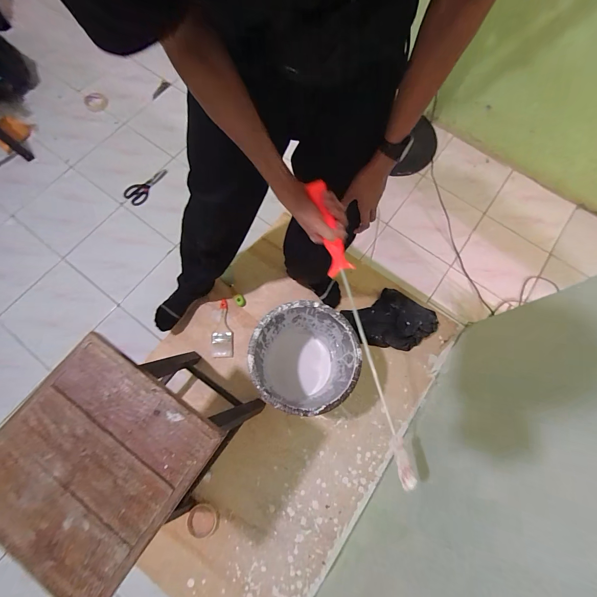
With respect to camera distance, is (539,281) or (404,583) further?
(539,281)

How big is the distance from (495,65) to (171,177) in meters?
1.278

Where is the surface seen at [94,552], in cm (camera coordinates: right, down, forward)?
(-29.5, 36.9, 43.9)

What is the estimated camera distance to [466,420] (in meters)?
0.792

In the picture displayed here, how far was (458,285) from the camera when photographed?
3.884 ft

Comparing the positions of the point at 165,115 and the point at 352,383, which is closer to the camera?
the point at 352,383

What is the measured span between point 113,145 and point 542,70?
1627 mm

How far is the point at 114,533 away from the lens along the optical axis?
1.469ft

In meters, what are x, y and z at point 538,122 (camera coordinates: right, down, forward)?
(0.929, -0.682, 1.173)

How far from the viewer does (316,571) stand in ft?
2.897

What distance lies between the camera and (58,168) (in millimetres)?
1219

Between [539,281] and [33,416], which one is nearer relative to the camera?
[33,416]

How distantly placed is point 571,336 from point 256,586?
42.42 inches

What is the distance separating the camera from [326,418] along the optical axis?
1030 millimetres

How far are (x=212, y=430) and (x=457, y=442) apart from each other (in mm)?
608

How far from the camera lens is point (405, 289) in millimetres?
1160

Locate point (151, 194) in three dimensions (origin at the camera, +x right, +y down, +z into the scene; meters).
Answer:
(-0.599, -0.424, 1.234)

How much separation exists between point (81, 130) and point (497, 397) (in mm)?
1783

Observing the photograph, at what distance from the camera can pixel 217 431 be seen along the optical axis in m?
0.497

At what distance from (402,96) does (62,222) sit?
126.1 cm

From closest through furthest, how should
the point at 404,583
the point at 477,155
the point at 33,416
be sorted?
the point at 33,416 < the point at 404,583 < the point at 477,155

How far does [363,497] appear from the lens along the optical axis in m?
0.948

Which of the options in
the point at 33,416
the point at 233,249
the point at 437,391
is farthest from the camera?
the point at 437,391
